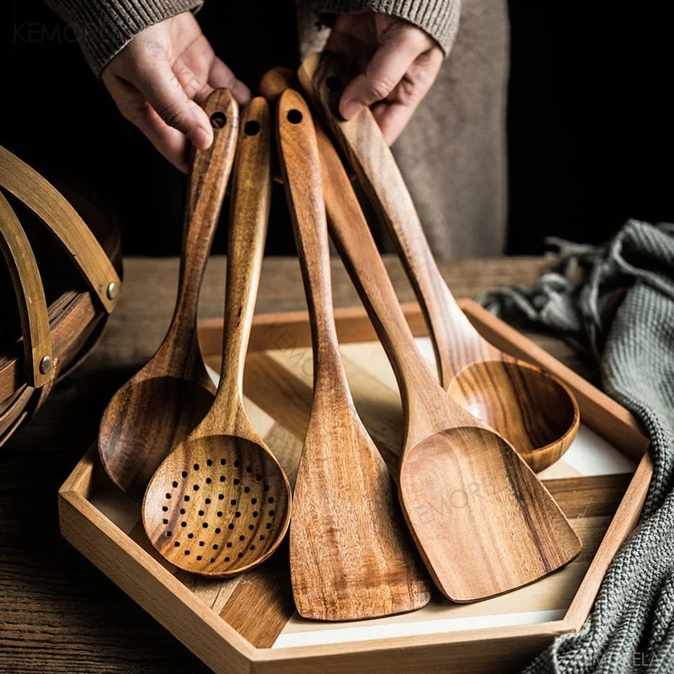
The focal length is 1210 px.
What's the physical length of the perforated spoon bowl at (227, 452)? A rough figure will do. Tell me briefly.
About 30 cm.
How far does the perforated spoon bowl at (227, 452) lie from the point of view of this shot? A rough figure will do. Tell me briefly.
Somewhere near 76 cm.
